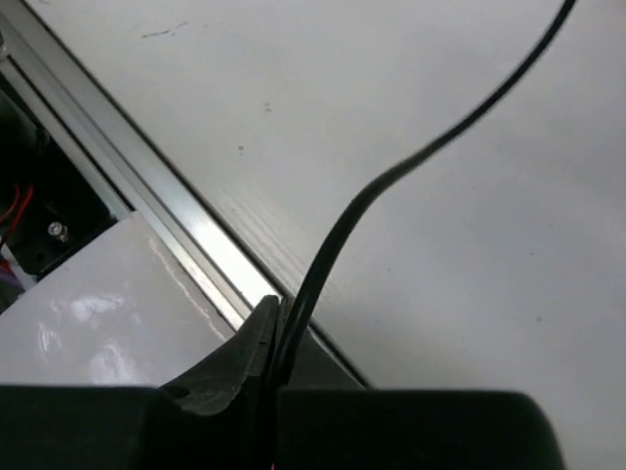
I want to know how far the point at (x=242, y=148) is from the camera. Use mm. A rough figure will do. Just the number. 348
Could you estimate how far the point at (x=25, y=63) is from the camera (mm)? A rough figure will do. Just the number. 395
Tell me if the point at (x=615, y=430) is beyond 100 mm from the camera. Yep
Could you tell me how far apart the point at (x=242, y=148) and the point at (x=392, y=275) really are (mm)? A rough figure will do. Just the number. 145
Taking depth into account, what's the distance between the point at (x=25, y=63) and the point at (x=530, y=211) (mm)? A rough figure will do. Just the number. 422
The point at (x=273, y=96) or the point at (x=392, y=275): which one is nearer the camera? point at (x=392, y=275)
